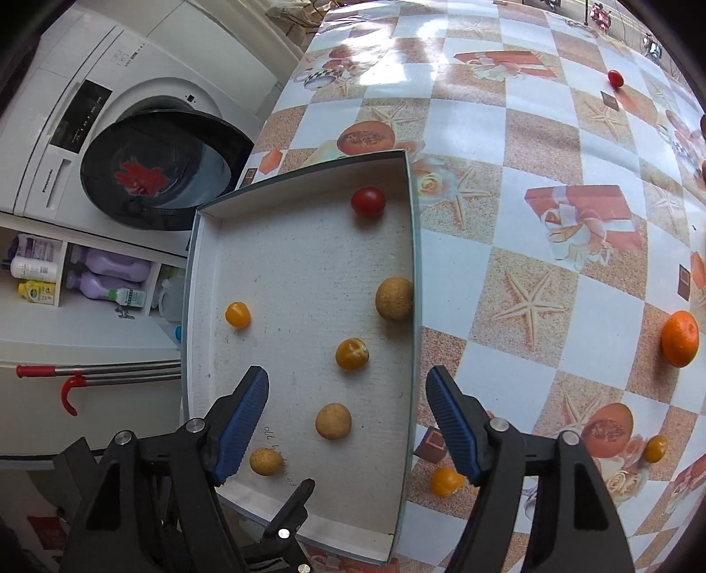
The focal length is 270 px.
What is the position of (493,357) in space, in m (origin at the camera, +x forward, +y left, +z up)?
(0.149, -0.092, -0.035)

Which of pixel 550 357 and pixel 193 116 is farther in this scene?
pixel 193 116

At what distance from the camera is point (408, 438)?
136mm

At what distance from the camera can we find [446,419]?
0.089 meters

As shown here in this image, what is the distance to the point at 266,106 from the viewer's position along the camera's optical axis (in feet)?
3.316

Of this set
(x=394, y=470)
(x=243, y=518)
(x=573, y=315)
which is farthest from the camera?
(x=243, y=518)

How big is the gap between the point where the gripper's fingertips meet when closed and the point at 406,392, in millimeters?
59

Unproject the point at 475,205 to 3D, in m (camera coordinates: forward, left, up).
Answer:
(0.163, -0.088, 0.066)

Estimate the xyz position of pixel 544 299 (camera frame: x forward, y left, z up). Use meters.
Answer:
(0.138, -0.125, 0.001)

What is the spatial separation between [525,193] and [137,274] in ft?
3.345

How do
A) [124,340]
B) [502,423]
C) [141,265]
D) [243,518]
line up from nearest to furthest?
[502,423] → [243,518] → [124,340] → [141,265]

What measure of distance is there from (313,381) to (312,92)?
0.299 metres

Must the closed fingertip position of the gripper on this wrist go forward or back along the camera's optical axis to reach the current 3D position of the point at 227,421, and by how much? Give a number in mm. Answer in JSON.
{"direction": "back", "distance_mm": 53}

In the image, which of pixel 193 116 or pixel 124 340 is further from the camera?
pixel 124 340

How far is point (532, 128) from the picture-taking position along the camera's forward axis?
0.143 meters

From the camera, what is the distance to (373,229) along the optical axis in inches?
7.47

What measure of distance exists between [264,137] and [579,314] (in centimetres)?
33.8

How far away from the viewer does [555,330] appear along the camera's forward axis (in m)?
0.133

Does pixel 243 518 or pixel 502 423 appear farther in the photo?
pixel 243 518

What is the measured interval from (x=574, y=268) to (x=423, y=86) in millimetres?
199

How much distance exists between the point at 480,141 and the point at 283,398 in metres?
0.254

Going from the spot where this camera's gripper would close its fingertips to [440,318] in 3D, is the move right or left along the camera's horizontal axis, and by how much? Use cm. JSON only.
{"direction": "right", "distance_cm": 5.9}

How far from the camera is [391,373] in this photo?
0.568ft

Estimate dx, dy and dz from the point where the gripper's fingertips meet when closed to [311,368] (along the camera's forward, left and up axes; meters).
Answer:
(0.068, 0.027, -0.014)

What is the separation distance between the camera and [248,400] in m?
0.090

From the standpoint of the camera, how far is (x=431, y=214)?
0.577 feet

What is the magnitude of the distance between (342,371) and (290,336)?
2.01 inches
